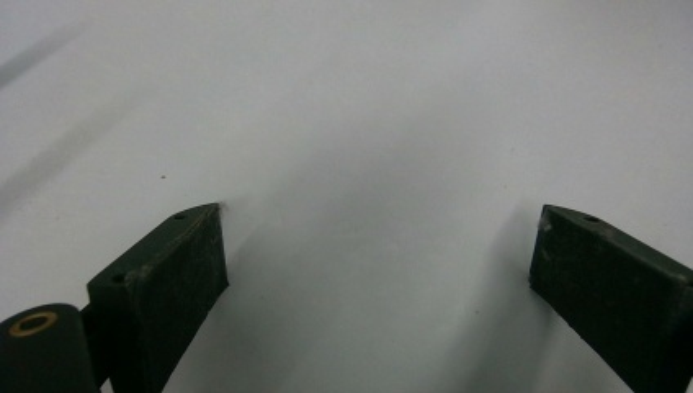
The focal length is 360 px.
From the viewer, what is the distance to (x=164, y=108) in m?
0.123

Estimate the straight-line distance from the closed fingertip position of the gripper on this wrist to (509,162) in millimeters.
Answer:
46

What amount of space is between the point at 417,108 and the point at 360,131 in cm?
2.2

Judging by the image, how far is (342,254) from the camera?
102 mm

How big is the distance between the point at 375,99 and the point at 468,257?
0.202 ft

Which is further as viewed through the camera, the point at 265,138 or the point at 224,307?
the point at 265,138

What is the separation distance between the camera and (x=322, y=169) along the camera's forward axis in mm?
113

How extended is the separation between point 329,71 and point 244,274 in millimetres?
77

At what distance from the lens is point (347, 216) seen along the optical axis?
10.6cm

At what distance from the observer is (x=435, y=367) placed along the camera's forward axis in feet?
0.295

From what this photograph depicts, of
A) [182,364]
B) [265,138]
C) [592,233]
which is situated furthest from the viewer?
[265,138]

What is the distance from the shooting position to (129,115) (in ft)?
0.400

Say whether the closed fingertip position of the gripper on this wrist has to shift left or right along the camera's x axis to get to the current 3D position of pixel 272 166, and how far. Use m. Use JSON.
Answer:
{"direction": "left", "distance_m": 0.033}

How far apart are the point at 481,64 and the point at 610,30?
55 millimetres

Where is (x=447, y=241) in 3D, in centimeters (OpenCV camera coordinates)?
(2.9, 1.3, 10.3)

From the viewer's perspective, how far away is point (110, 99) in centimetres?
12.5

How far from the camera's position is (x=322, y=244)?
0.103 m

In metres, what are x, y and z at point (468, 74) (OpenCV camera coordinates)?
(0.044, -0.044, 0.128)

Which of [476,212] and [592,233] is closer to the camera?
[592,233]

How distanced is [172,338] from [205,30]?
0.391ft

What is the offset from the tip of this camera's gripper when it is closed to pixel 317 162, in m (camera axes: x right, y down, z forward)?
(-0.019, -0.018, 0.000)

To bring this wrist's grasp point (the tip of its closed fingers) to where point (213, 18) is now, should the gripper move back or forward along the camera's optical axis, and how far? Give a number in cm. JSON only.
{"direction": "forward", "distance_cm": 2.7}

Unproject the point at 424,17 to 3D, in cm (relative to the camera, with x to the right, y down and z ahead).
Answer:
(3.1, -7.1, 14.0)

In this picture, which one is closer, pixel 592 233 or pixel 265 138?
pixel 592 233

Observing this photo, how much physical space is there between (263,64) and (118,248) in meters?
0.078

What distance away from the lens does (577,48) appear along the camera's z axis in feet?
0.436

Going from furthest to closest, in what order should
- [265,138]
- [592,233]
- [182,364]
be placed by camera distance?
[265,138], [182,364], [592,233]
